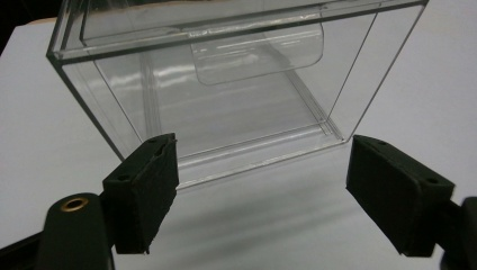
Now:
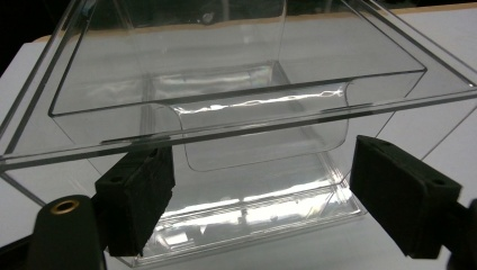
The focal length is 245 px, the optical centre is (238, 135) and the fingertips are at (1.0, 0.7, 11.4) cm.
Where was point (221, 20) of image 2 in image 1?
out of view
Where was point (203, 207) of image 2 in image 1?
[207, 148]
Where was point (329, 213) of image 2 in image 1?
[316, 144]
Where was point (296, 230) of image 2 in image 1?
[288, 159]
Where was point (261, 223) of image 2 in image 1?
[258, 156]
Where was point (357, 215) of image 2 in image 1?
[341, 144]
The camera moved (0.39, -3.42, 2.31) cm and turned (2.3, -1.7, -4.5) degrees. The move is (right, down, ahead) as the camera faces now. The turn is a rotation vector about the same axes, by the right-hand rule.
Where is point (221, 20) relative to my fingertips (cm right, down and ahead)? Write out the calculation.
Same point in image 1: out of view, so can't triangulate
Depth ≈ 24.3 cm
Right of the camera = (x − centre x) × depth ÷ focal length = (221 − 238) × 24.3 ÷ 245 = -1.7 cm
Down from the camera = (y − centre y) × depth ÷ focal length = (20 − 135) × 24.3 ÷ 245 = -11.4 cm
From the fingertips = (right, down, depth) − fingertips = (-1.7, -11.4, 24.3) − (1.0, 0.7, 11.4) = (-2.7, -12.1, 12.9) cm
Would closing now pinch that exact spot? no
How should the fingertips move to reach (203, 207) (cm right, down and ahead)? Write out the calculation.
Same point in image 1: (207, 148)
Lens distortion: small
Without the rotation = (207, 148) rotated by (-2.3, 1.7, 4.5) degrees = (213, 156)
Disparity in y = 156 − 207 = -51 px
Pixels from centre = 156 − 135 = 21 px
Depth = (focal length × move down − pixels from centre × move ahead) ÷ disparity = (245 × (-3.42) − 21 × 2.31) ÷ (-51) = (-837.9 − 48.51) ÷ (-51) = -886.41 ÷ (-51) = 17.4 cm
Right of the camera = (x − centre x) × depth ÷ focal length = (203 − 238) × 17.4 ÷ 245 = -2.5 cm
Down from the camera = (y − centre y) × depth ÷ focal length = (207 − 135) × 17.4 ÷ 245 = 5.1 cm
From the fingertips = (right, down, depth) − fingertips = (-2.5, 5.1, 17.4) − (1.0, 0.7, 11.4) = (-3.5, 4.4, 6.0) cm
Would closing now pinch that exact spot? no
